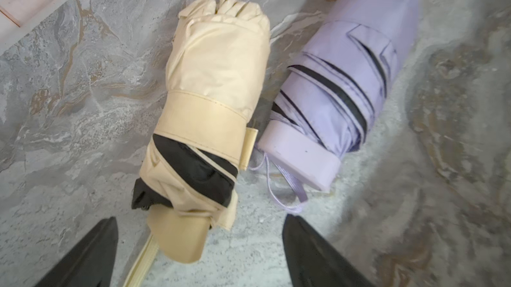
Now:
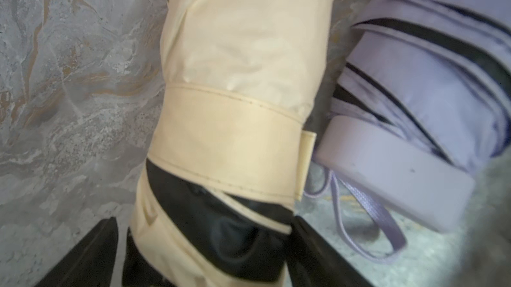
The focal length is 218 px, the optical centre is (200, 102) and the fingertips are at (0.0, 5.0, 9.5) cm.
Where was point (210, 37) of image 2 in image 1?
[196, 66]
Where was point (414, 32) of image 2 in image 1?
[311, 74]
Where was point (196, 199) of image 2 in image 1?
[182, 151]
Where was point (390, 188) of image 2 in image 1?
[293, 160]
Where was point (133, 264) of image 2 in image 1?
[140, 194]
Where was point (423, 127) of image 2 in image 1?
[312, 127]
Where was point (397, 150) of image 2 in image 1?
[299, 139]
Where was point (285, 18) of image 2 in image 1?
[237, 60]
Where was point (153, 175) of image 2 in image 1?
[157, 140]
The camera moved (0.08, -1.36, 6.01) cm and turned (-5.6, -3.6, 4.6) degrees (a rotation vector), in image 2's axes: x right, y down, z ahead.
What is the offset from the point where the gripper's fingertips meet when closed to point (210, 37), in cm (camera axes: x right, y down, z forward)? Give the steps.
In image 1: (196, 66)
Lens distortion: small
With the camera's turn undone = (196, 66) rotated by (5.6, 3.6, -4.6) degrees = (206, 44)
Parallax in y = 44 - 37 = 7 px, too small to triangulate
Estimated depth ≈ 7.7 cm
Right of the camera ≈ 0.4 cm
Down from the camera ≈ -2.1 cm
Offset = (right, down, depth) - fingertips = (0.4, -2.1, 7.7) - (0.0, 5.0, 9.5) = (0.4, -7.1, -1.8) cm
Would closing now pinch that exact spot? no
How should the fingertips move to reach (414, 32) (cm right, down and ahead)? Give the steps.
In image 1: (311, 74)
Lens distortion: small
With the camera's turn undone = (311, 74) rotated by (5.6, 3.6, -4.6) degrees = (328, 41)
Parallax in x = 328 - 414 = -86 px
Pixels from centre = 328 - 200 = 128 px
Depth = (focal length · move right - pixels from centre · move ahead) / parallax = (218 · 0.08 - 128 · 6.01) / (-86) = (17.44 - 769.28) / (-86) = -751.84 / (-86) = 8.7 cm
Right of the camera ≈ 8.6 cm
Down from the camera ≈ -2.6 cm
Offset = (right, down, depth) - fingertips = (8.6, -2.6, 8.7) - (0.0, 5.0, 9.5) = (8.6, -7.6, -0.8) cm
Would closing now pinch that exact spot? no
